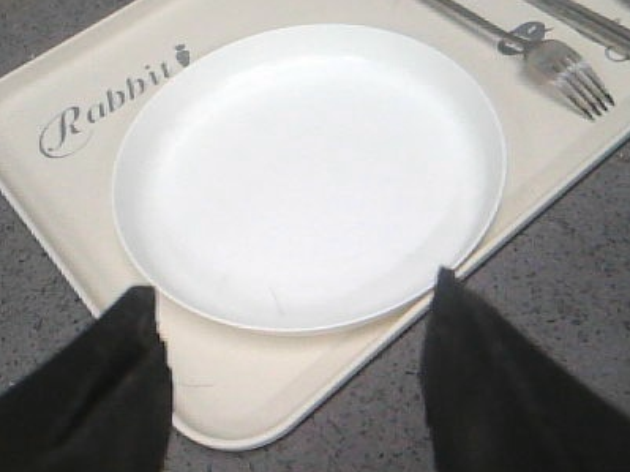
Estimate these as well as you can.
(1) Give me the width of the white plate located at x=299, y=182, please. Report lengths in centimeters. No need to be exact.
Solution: 18 centimeters.
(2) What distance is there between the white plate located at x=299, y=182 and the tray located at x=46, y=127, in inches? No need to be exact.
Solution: 6 inches.
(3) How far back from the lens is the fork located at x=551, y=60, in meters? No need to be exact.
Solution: 0.38 meters.
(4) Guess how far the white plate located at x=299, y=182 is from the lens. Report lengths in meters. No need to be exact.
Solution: 0.37 meters.
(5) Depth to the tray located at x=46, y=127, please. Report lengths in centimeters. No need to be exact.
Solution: 42 centimeters.
